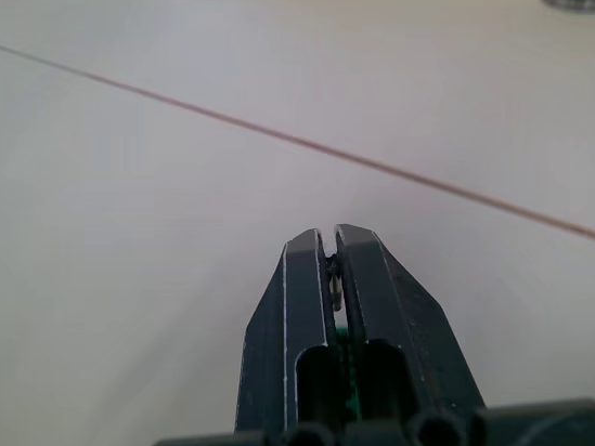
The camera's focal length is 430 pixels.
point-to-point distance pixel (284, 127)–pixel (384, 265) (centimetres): 13.9
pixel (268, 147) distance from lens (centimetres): 19.2
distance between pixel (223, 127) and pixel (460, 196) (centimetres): 11.2
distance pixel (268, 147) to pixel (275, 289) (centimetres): 12.7
